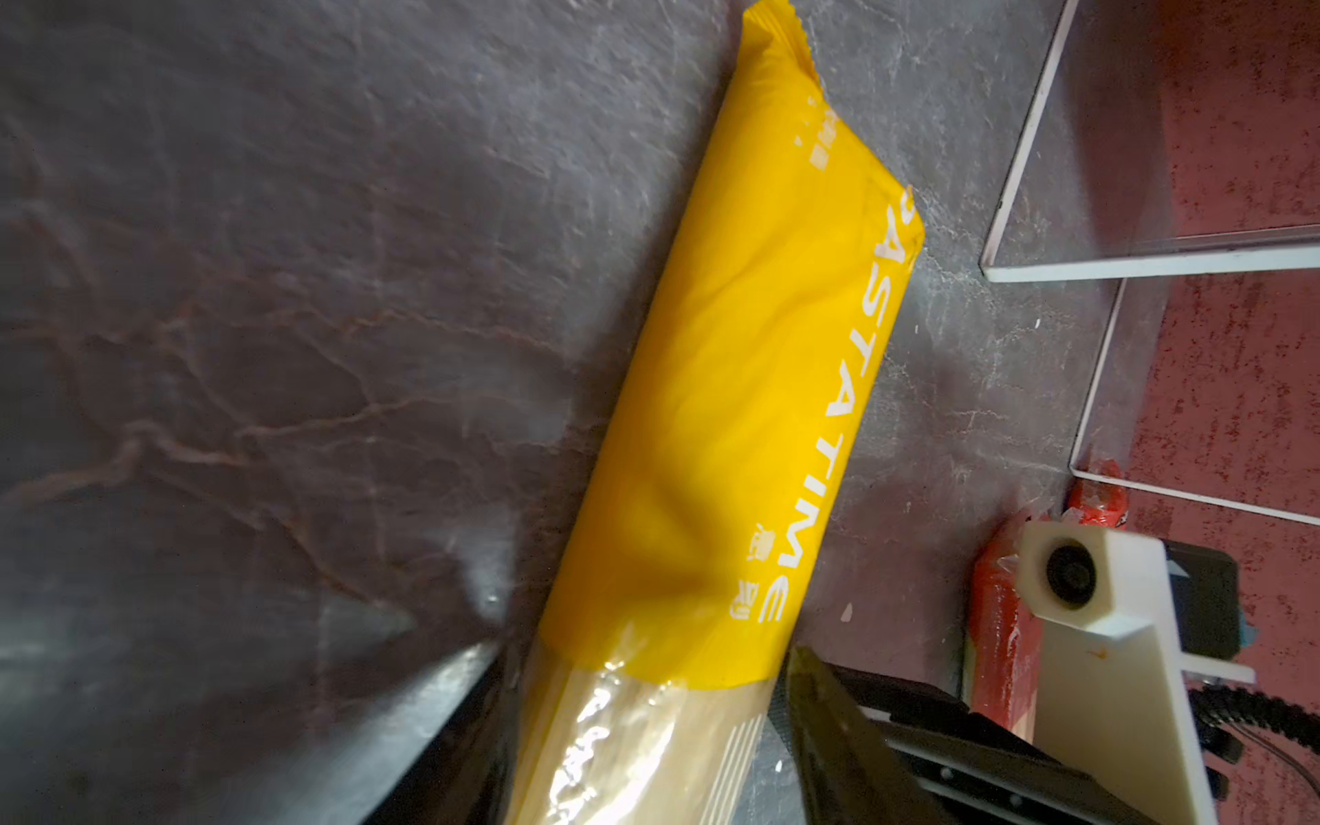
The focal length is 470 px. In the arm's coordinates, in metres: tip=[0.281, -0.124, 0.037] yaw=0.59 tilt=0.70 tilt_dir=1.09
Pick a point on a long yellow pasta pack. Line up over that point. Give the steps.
Long yellow pasta pack: pixel (689, 557)
Where the gripper would land: (633, 660)
Error right in the picture ≈ 0.015 m
Error up in the picture ≈ 0.017 m
Picture right, in the arm's axes = (cos(yaw), sin(yaw)) = (cos(0.59), sin(0.59)) = (0.831, 0.556)
Picture up, in the arm's axes = (-sin(yaw), cos(yaw)) = (-0.556, 0.831)
Move = error right × picture right + error up × picture up = 0.015 × (0.831, 0.556) + 0.017 × (-0.556, 0.831) = (0.003, 0.022) m
New position = tip + move = (0.281, -0.124) + (0.003, 0.022) = (0.284, -0.102) m
Distance to move = √(0.003² + 0.022²) = 0.022 m
Lined up to begin with (within 0.02 m)? 0.022 ≥ 0.02, so no
